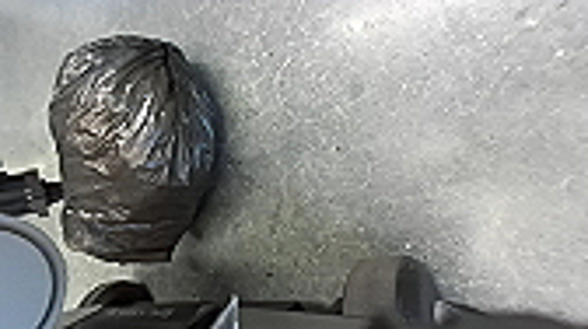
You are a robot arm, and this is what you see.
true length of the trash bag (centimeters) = 31.6
